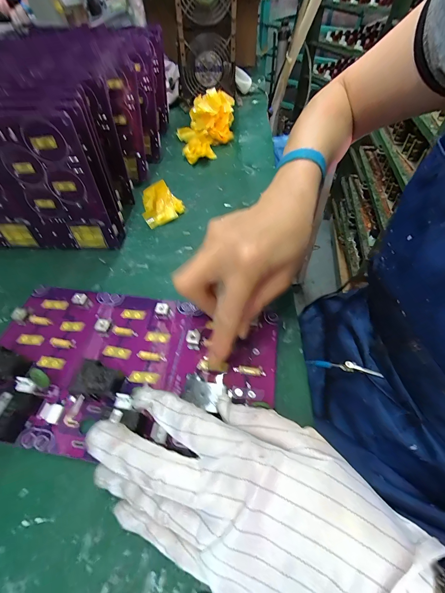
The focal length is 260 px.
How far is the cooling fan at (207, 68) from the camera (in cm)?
55.4
